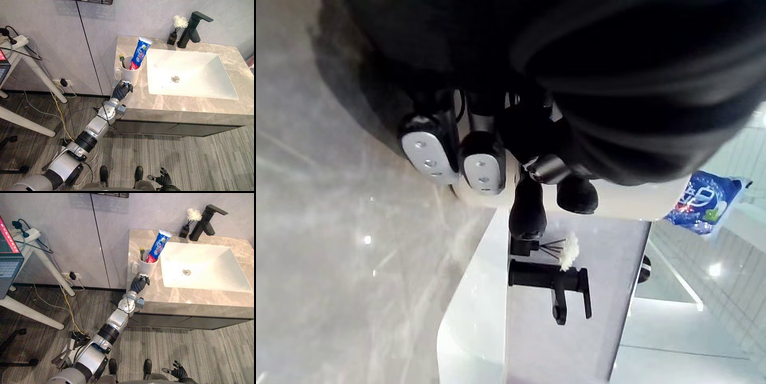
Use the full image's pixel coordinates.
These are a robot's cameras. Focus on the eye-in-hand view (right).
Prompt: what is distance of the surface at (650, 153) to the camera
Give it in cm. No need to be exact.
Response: 5 centimeters

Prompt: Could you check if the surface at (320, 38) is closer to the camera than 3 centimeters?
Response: no

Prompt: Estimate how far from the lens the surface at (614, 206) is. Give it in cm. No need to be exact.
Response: 16 centimeters

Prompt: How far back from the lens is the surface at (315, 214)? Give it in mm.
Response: 66 millimeters

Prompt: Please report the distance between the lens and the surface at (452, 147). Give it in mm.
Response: 95 millimeters

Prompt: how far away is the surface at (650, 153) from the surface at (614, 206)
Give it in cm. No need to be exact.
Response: 11 centimeters

